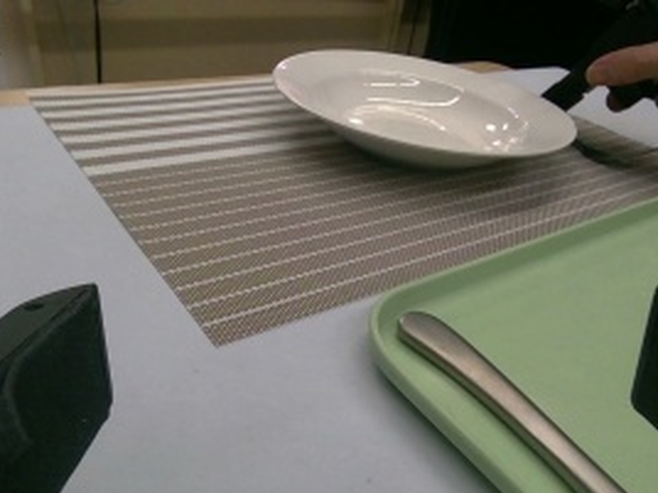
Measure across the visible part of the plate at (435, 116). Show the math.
Real size ≈ 19.3 cm
Edges: (277, 79), (566, 146)
Apparent size = sqrt((566 - 277)^2 + (146 - 79)^2) = 297 px
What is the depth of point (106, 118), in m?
0.358
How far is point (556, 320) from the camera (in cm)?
23.6
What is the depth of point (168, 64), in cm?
151.6
